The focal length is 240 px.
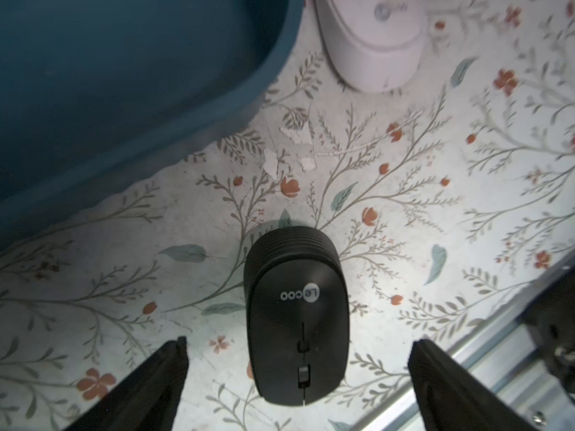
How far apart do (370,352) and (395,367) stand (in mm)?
21

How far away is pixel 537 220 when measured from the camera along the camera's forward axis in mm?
179

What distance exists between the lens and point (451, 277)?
0.17 meters

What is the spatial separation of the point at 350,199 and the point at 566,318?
0.18m

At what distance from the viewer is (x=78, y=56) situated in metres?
0.14

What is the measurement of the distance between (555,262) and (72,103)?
0.34 metres

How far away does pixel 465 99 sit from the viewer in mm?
171

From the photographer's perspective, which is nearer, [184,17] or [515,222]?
[184,17]

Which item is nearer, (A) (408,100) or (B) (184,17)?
(B) (184,17)

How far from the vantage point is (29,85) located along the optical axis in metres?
0.13

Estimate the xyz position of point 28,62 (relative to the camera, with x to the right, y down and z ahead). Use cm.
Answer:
(-13.6, -7.6, 13.2)

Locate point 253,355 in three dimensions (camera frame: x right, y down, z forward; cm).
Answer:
(-1.8, 6.9, 12.8)

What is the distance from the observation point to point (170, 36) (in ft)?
0.47

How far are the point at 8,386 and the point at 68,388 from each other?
28 millimetres

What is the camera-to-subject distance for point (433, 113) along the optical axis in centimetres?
16.7

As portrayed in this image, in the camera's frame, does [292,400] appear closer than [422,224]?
Yes

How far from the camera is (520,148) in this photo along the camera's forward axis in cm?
17.7

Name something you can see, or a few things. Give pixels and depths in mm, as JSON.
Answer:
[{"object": "black mouse", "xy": [297, 316], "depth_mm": 125}]
